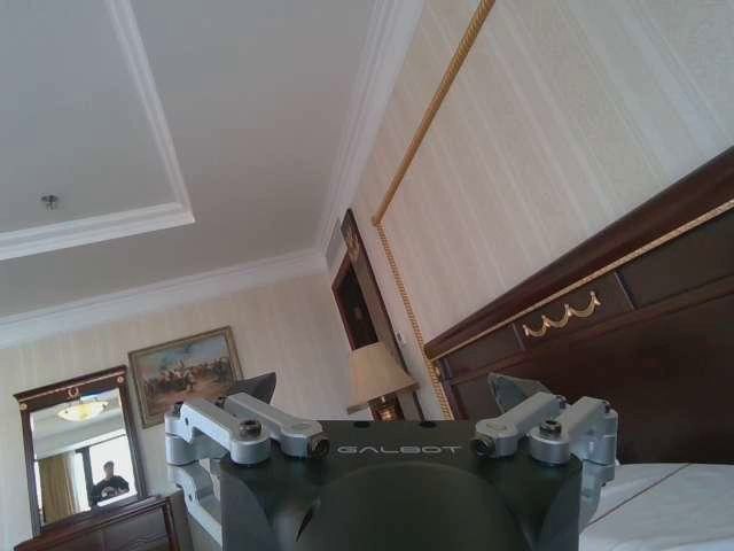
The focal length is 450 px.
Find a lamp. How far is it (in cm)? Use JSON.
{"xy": [379, 375], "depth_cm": 249.3}
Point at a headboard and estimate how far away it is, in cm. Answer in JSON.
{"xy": [623, 321], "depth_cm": 109.6}
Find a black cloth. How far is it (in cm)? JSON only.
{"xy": [108, 488], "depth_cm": 321.9}
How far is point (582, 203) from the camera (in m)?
1.186
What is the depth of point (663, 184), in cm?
96.3
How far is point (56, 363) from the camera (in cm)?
346.1
